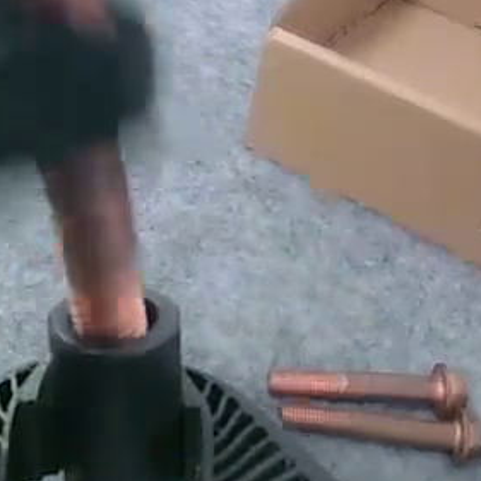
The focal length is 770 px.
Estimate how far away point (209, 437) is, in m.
0.111
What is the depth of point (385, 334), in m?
0.328
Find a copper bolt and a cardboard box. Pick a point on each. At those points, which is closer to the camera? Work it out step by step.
Copper bolt: at (444, 389), depth ≈ 29.8 cm
Cardboard box: at (478, 79), depth ≈ 44.0 cm
Depths: 29.8 < 44.0
Closer to the camera: copper bolt
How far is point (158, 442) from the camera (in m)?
0.122
